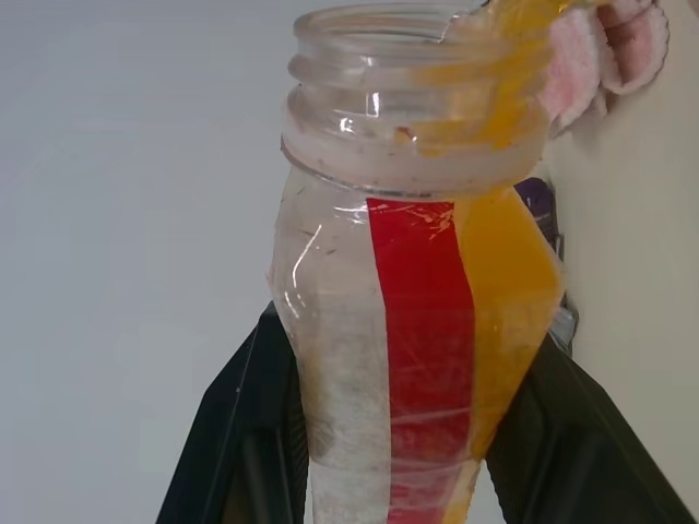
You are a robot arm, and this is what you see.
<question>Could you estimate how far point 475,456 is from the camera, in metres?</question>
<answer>0.073 metres.</answer>
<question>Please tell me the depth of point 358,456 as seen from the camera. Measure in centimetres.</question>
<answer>7.3 centimetres.</answer>
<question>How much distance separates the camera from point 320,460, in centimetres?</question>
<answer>7.7 centimetres.</answer>
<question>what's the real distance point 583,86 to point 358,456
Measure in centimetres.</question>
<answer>34.3 centimetres.</answer>
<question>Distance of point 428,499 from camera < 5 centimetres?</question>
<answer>No.</answer>
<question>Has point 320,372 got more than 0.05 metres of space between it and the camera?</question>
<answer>Yes.</answer>
